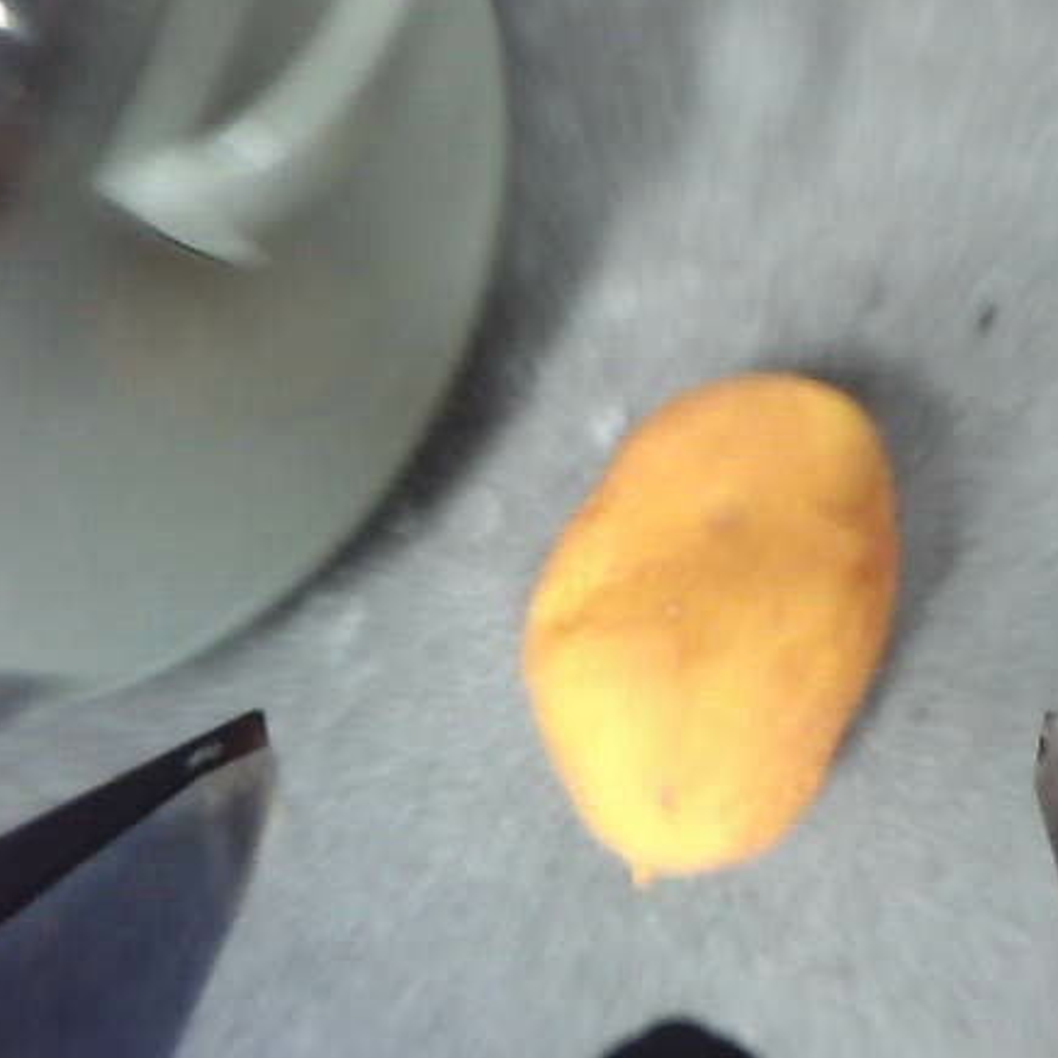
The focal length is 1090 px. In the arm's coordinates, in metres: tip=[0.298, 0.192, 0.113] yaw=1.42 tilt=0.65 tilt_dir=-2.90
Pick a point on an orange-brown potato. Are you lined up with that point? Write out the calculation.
Orange-brown potato: at (716, 594)
Where the gripper would land if lowered vertically: (742, 750)
Error right in the picture ≈ -0.004 m
Error up in the picture ≈ 0.026 m
Picture right, in the arm's axes = (cos(yaw), sin(yaw)) = (cos(1.42), sin(1.42)) = (0.150, 0.989)
Picture up, in the arm's axes = (-sin(yaw), cos(yaw)) = (-0.989, 0.150)
Move = error right × picture right + error up × picture up = -0.004 × (0.150, 0.989) + 0.026 × (-0.989, 0.150) = (-0.026, 0.000) m
New position = tip + move = (0.298, 0.192) + (-0.026, 0.000) = (0.272, 0.192) m
Length of the move = √((-0.026)² + 0.000²) = 0.026 m
Lined up (within 0.02 m)? 0.026 ≥ 0.02, so no
